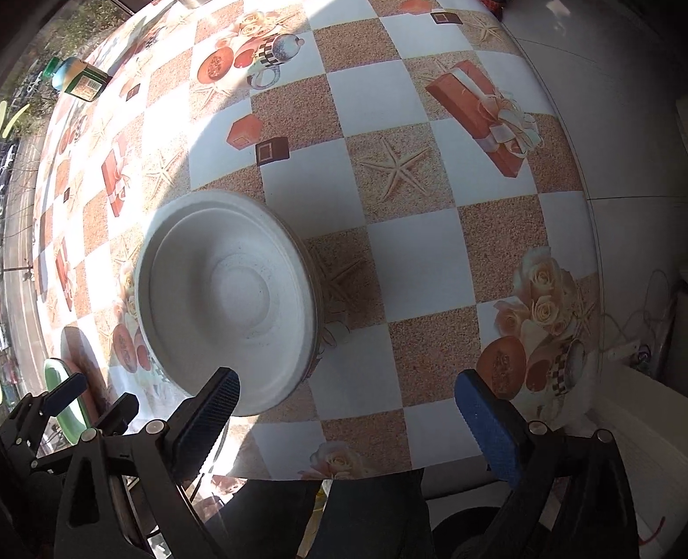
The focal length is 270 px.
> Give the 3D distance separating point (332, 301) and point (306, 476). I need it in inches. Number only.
7.0
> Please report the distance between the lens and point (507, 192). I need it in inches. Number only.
6.9
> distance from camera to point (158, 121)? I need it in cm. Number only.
21.7
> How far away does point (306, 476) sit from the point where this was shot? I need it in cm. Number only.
21.0
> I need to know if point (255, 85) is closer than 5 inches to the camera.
No.
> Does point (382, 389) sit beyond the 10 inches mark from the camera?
No.
